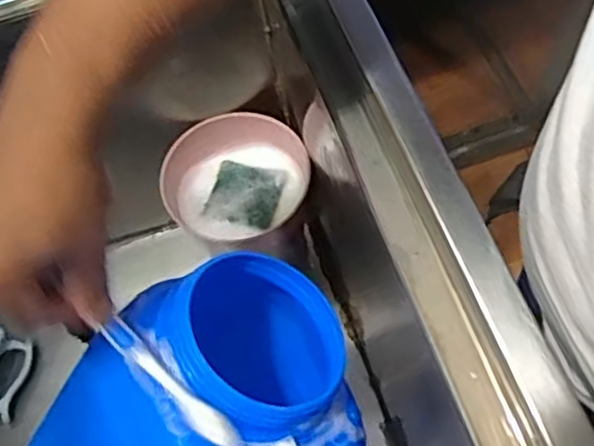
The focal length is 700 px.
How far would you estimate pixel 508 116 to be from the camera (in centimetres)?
158.4

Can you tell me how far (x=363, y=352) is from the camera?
81.4cm

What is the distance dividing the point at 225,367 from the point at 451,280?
0.199 m

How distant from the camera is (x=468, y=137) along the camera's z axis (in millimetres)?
1590

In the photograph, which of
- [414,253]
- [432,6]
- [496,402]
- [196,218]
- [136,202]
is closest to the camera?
[496,402]

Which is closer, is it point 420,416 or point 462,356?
point 462,356

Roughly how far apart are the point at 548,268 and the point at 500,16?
1.395 metres

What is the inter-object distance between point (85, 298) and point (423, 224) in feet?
0.700

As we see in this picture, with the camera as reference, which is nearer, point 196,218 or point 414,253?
point 414,253

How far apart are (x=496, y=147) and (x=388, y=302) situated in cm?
81.6

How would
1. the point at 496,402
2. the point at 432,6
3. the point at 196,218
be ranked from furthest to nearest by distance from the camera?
the point at 432,6, the point at 196,218, the point at 496,402

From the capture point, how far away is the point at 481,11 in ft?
5.235

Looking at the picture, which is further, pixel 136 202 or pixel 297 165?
pixel 136 202

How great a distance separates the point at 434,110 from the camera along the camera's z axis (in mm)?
1545

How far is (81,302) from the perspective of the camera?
0.379 m

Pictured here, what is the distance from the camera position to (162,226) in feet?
2.995

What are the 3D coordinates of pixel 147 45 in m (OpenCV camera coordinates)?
(-0.069, -0.082, 0.323)

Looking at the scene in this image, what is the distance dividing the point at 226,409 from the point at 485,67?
134.7 cm

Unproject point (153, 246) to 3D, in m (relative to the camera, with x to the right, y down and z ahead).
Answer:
(-0.183, 0.029, 0.900)

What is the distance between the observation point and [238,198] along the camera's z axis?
2.474 ft

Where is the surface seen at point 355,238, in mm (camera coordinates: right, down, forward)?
(74, 19, 878)

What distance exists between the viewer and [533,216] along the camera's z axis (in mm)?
383

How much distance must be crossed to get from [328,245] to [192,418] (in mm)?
493
